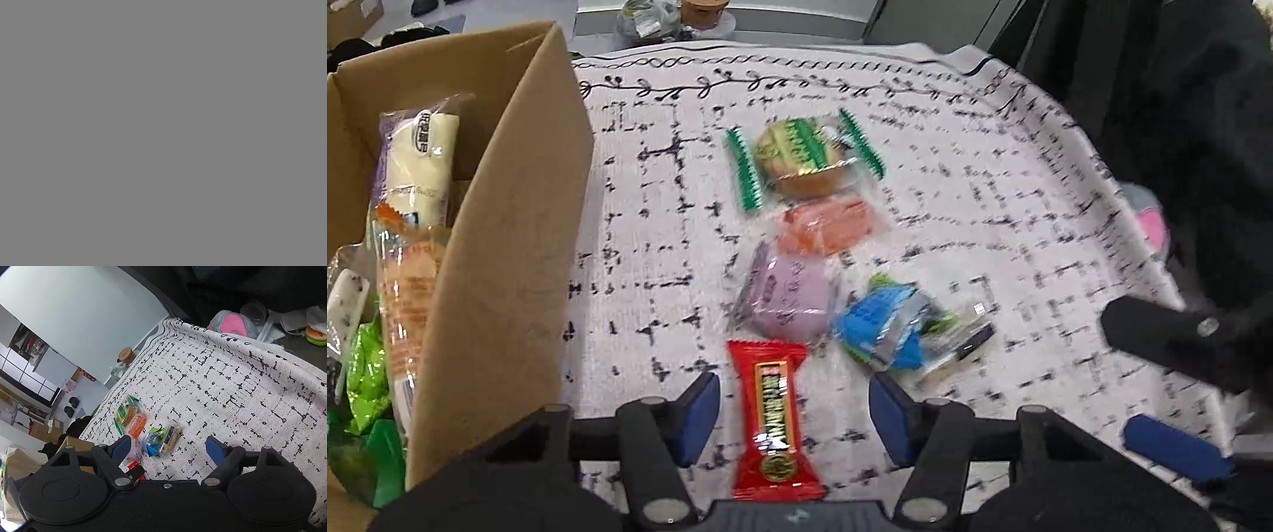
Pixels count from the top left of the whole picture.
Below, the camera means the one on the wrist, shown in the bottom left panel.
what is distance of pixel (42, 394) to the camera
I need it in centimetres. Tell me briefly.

231.6 centimeters, roughly.

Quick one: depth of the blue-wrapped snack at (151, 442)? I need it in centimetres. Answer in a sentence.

The depth is 24.1 centimeters.

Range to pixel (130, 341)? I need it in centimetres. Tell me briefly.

Somewhere near 127.1 centimeters.

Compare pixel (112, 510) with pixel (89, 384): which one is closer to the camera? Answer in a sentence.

Pixel (112, 510) is nearer the lens.

